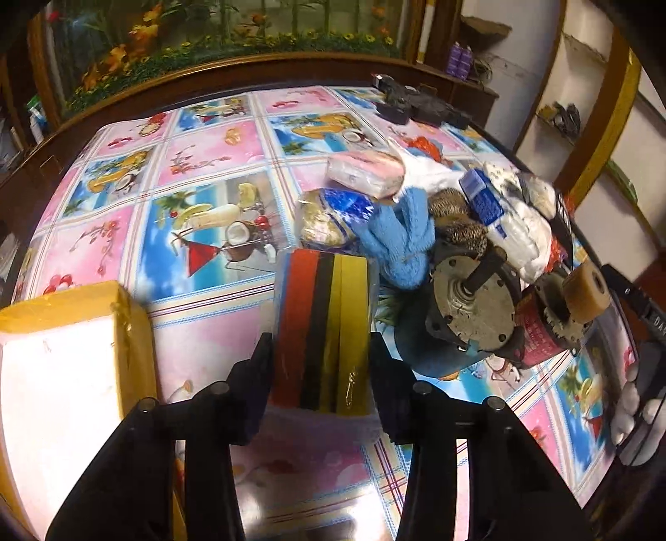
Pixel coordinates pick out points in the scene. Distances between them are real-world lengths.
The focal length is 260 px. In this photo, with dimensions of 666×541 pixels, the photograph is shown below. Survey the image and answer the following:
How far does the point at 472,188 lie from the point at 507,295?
0.288 ft

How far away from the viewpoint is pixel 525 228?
12.8 cm

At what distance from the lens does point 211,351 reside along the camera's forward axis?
0.144 m

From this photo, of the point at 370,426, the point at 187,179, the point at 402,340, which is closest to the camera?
the point at 370,426

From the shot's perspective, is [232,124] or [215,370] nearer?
[215,370]

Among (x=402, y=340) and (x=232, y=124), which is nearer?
(x=402, y=340)

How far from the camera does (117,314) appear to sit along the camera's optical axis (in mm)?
107

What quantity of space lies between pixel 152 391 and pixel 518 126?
1.769 m

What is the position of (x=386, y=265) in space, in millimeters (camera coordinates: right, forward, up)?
(37, 143, 5)

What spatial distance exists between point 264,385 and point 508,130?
1749 mm

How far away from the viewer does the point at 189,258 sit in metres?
0.181

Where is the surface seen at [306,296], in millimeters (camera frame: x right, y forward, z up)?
(-7, 119, -11)

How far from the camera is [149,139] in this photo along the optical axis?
298 millimetres

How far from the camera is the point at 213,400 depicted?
6.8 centimetres

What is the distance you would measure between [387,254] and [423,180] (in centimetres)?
11.0

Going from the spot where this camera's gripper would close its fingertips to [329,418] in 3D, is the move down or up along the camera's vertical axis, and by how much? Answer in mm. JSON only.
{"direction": "down", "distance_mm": 46}

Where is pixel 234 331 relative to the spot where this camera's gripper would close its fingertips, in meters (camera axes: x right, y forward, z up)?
(-0.053, 0.022, -0.002)

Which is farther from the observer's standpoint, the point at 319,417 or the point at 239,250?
the point at 239,250

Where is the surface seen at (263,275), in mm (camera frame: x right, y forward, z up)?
(-40, 177, -1)

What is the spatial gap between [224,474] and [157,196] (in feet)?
0.861

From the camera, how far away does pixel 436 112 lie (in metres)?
0.336

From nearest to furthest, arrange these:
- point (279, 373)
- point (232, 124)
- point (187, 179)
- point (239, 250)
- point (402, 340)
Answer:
point (279, 373)
point (402, 340)
point (239, 250)
point (187, 179)
point (232, 124)

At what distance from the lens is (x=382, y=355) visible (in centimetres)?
10.0

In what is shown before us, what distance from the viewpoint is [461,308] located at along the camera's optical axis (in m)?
0.108

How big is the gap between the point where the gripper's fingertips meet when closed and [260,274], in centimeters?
7.1

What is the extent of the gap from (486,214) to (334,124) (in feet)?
0.865

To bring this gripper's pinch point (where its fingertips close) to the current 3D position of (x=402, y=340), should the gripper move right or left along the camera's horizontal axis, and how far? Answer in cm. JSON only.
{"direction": "right", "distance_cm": 4.9}
